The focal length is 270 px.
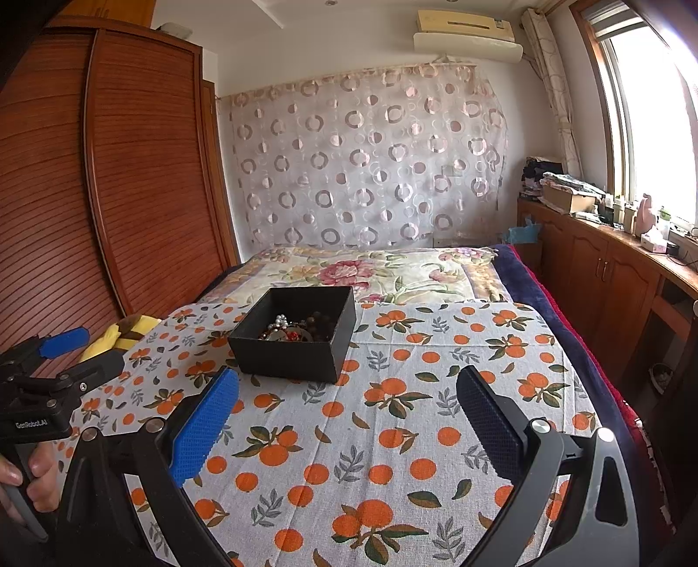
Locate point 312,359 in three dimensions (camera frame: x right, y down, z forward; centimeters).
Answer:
(-3.6, 6.7, 27.1)

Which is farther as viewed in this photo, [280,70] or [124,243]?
[280,70]

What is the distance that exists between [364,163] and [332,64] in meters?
0.941

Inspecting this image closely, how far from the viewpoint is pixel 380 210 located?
6.822 feet

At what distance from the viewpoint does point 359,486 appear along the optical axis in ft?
0.570

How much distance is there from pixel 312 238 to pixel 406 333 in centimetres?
203.5

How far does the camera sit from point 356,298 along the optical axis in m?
1.039

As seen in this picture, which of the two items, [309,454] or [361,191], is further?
[361,191]

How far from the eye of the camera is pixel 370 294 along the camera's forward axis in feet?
3.478

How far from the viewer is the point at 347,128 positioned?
5.944 feet

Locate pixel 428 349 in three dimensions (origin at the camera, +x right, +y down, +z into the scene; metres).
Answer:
(0.099, 0.068, 0.316)

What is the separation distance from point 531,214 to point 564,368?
1915 mm

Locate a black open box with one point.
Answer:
(297, 336)

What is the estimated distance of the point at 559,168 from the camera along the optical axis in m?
1.377

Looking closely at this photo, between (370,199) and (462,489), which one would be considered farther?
(370,199)

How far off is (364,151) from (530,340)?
77.79 inches

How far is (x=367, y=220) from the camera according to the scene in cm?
213.4

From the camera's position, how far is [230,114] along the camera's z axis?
1.833m
